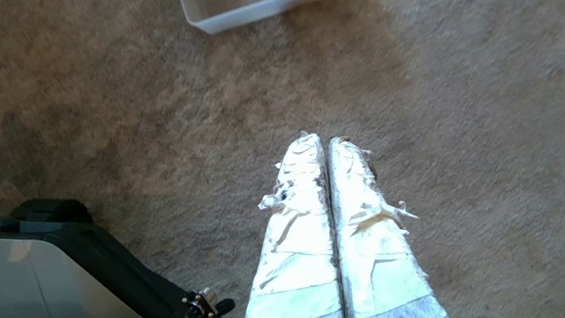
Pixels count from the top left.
point x=494, y=281 distance to camera (centimetres): 59.1
point x=75, y=192 camera range (centimetres): 58.7
depth to point x=501, y=204 (centimetres): 58.4
point x=496, y=281 distance to camera (centimetres): 59.1
point x=75, y=187 distance to camera (centimetres): 58.7
